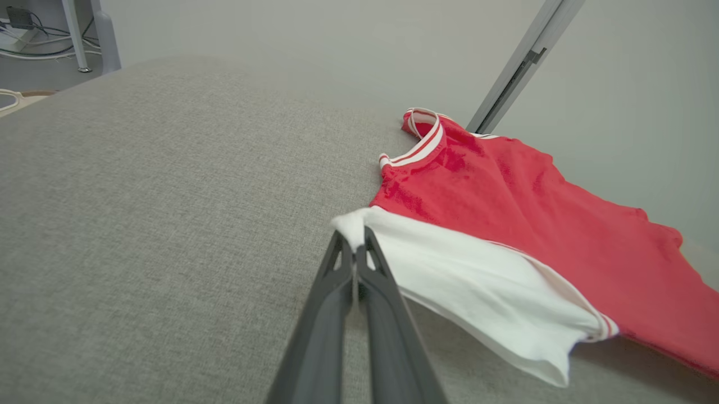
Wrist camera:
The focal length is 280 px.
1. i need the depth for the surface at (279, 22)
In this image, the depth of the surface at (279, 22) is roughly 63.3 cm.
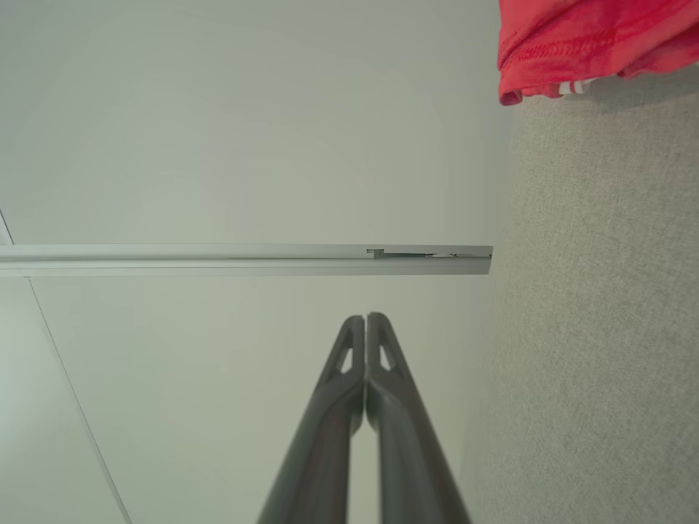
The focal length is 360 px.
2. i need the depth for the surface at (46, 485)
In this image, the depth of the surface at (46, 485) is roughly 99.6 cm.
